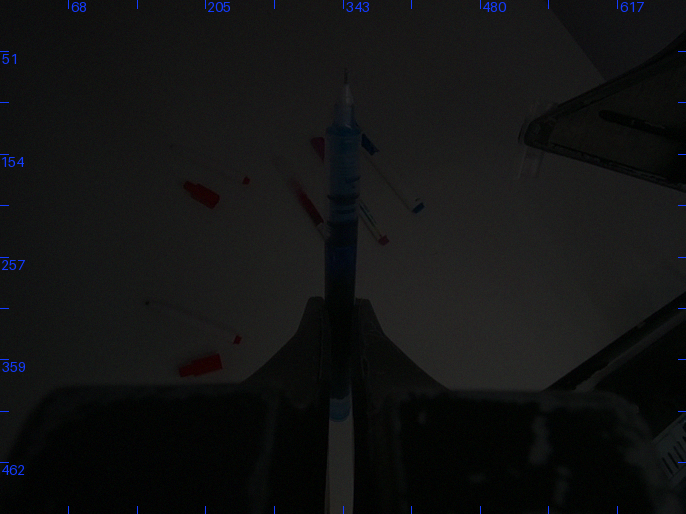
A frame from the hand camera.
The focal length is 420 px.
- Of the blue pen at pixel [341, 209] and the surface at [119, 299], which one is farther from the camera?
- the surface at [119, 299]
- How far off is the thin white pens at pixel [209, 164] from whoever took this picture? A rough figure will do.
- 0.41 m or so.
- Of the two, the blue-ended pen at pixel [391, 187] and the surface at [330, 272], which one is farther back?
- The blue-ended pen at pixel [391, 187] is further away.
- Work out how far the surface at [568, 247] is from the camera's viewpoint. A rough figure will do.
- 0.51 m from the camera.
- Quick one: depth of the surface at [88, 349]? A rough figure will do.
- 0.33 m from the camera.
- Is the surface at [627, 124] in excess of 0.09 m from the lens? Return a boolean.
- True
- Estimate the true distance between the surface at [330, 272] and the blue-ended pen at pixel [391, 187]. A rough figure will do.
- My estimate is 0.36 m.
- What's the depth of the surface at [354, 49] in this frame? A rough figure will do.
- 0.53 m or so.
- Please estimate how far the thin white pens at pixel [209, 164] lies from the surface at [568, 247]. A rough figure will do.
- Straight line: 0.43 m.
